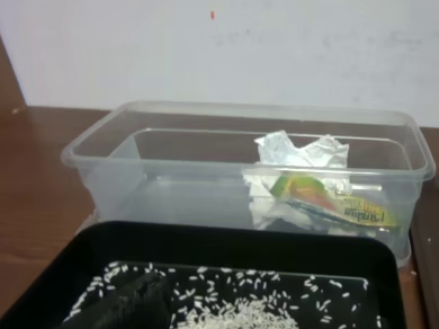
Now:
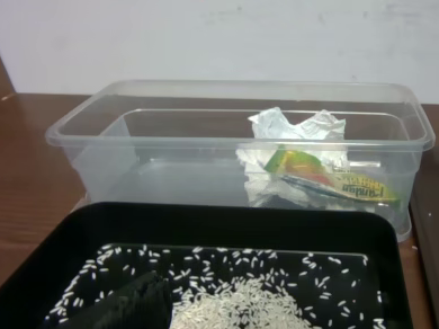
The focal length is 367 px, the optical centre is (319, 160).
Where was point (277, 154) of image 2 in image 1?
[282, 178]
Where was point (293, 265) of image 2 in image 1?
[295, 287]
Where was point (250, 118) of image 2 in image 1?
[256, 140]
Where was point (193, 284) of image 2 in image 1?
[197, 304]
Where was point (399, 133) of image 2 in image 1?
[400, 160]
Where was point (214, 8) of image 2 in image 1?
[223, 31]
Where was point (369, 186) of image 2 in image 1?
[371, 210]
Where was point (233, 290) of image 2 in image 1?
[236, 311]
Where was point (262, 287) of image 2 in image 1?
[265, 309]
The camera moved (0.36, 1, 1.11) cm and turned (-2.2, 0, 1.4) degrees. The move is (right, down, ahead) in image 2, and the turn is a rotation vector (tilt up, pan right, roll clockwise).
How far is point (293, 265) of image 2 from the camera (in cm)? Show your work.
In image 1: (295, 287)
Lens distortion: small
With the camera's turn undone = (295, 287) rotated by (2.2, 0, -1.4) degrees = (298, 272)
Shift in y = 272 − 265 = 7 px, too small to triangulate
Depth by eye ≈ 31.0 cm
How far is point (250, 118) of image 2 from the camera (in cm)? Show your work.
In image 1: (256, 140)
Lens distortion: small
With the camera's turn undone = (256, 140) rotated by (2.2, 0, -1.4) degrees = (255, 127)
Shift in y = 127 − 118 = 9 px, too small to triangulate
Depth by eye ≈ 40.7 cm
